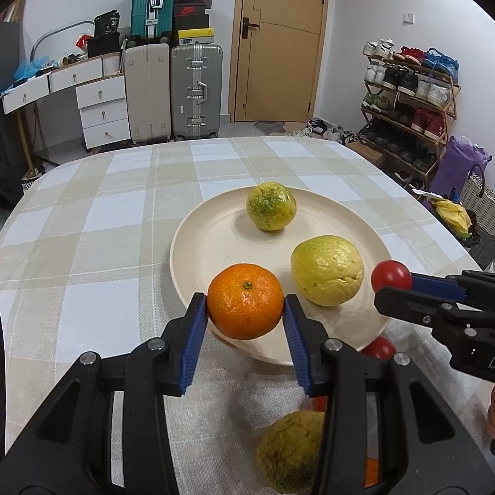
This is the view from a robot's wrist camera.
Planning a pinch grasp: is the tangerine near [245, 299] narrower than the 6 centimeters finger gap?
(A) Yes
(B) No
(A) Yes
How far would I have to move to get from the tangerine near [245, 299] to the green-yellow fruit near [294, 430] in a straight line?
(A) 18.7 centimeters
(B) 8.4 centimeters
(C) 27.9 centimeters
(D) 12.5 centimeters
(B) 8.4 centimeters
ok so the green-yellow fruit near [294, 430] and the cream plate near [217, 236], which one is further away from the camera in this shot
(A) the cream plate
(B) the green-yellow fruit
(A) the cream plate
How far back from the lens is the tangerine near [245, 299]?
(A) 22.3 centimeters
(B) 10.9 centimeters
(C) 46.0 centimeters
(B) 10.9 centimeters
Which object has the greater depth, the tomato near [393, 273] or the yellow-green fruit near [326, 263]?
(A) the tomato
(B) the yellow-green fruit
(B) the yellow-green fruit
